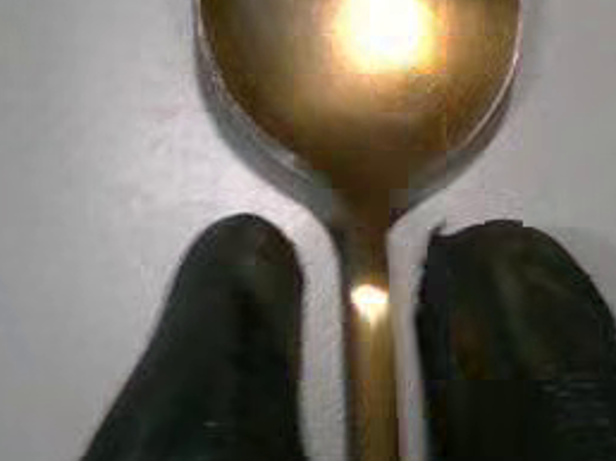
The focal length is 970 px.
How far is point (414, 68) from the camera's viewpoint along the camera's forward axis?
11.0cm

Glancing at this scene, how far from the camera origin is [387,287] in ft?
0.342

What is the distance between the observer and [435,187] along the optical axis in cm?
11.5

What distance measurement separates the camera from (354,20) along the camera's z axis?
109 mm
